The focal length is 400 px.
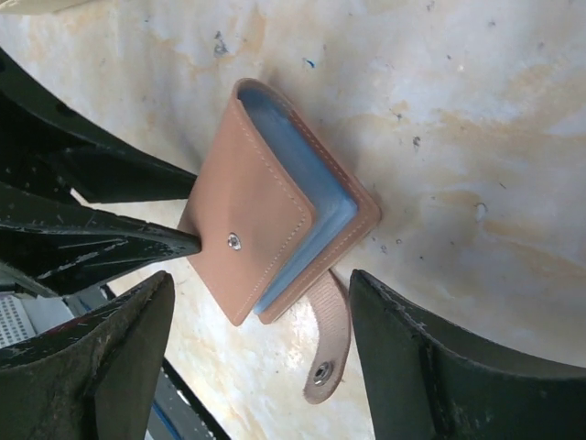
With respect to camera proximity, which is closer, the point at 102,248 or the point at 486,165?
the point at 486,165

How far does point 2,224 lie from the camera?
0.492 feet

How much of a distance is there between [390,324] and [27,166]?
0.624ft

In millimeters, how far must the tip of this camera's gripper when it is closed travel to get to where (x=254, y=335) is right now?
100

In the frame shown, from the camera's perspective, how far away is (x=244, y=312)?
0.620 feet

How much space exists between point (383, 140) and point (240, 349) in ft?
0.550

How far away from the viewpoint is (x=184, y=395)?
1.108 ft

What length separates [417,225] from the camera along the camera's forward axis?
0.143m

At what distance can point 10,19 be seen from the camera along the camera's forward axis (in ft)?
1.334

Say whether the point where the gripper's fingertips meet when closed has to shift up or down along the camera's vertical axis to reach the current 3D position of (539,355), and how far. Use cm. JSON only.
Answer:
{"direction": "down", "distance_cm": 2.0}

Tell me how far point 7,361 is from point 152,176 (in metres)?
0.156

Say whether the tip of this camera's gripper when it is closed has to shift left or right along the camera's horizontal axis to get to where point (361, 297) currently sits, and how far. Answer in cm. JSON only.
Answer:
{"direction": "right", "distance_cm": 3.4}

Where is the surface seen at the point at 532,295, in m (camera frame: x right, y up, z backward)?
(0.072, -0.023, -0.122)

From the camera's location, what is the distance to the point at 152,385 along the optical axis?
11.8 centimetres

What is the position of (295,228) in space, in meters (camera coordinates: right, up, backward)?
(0.001, -0.003, -0.143)

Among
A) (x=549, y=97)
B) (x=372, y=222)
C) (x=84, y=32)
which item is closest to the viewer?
(x=549, y=97)

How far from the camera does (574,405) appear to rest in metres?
0.047

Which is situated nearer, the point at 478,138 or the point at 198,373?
the point at 478,138

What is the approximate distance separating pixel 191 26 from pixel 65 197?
0.117 m

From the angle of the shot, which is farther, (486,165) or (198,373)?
(198,373)

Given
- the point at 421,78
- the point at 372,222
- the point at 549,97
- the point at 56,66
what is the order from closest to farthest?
1. the point at 549,97
2. the point at 421,78
3. the point at 372,222
4. the point at 56,66

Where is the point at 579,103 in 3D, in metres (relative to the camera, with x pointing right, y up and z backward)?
(0.072, 0.029, -0.103)

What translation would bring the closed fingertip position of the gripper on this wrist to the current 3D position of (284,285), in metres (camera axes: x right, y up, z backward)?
(0.008, -0.007, -0.027)

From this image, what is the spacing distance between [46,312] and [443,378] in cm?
76.4

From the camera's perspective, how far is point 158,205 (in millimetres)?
275

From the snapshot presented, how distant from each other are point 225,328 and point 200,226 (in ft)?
0.292

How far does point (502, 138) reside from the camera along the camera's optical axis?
0.117 m
